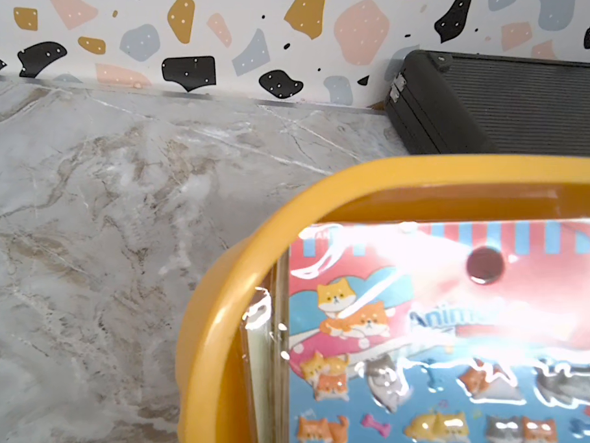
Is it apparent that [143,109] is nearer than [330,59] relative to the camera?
Yes

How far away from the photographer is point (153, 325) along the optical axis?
0.843ft

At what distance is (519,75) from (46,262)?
1.501ft

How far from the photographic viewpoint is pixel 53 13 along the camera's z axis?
37.9 cm

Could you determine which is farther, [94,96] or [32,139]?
[94,96]

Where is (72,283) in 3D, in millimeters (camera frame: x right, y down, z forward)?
(-144, 37, 257)

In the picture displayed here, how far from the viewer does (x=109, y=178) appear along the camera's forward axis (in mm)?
325

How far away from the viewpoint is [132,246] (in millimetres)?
291

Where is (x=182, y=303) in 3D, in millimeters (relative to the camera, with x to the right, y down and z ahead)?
(-75, 51, 274)

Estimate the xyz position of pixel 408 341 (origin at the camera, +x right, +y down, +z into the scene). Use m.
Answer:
(0.026, 0.028, 0.111)

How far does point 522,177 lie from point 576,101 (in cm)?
42.6

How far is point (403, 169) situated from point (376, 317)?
0.108 ft

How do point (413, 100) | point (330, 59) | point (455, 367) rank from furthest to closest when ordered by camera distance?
point (330, 59) > point (413, 100) > point (455, 367)

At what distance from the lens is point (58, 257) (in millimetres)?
266

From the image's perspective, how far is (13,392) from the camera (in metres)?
0.20

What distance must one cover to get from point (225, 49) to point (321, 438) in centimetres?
40.9

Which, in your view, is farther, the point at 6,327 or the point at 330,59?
the point at 330,59

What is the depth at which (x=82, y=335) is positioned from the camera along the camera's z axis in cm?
23.7

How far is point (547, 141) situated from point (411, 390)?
0.36 meters

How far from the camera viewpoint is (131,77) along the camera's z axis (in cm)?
43.6

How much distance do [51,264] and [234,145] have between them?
191mm

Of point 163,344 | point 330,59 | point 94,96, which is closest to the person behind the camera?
point 163,344

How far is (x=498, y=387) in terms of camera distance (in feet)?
0.38
